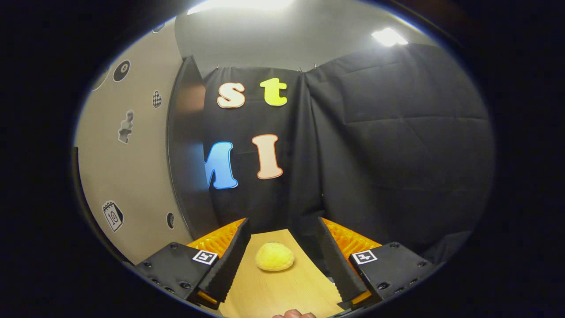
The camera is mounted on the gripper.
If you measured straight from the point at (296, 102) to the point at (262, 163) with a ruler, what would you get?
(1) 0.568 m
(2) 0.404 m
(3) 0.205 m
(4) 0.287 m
(1)
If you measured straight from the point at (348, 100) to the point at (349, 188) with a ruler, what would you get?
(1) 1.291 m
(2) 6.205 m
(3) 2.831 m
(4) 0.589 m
(4)
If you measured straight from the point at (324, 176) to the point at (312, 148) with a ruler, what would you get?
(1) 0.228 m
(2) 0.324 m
(1)
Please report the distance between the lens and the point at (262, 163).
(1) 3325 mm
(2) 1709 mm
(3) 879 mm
(3)
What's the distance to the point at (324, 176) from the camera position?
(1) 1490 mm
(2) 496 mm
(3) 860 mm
(3)
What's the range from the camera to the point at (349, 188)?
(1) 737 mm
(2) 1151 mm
(1)
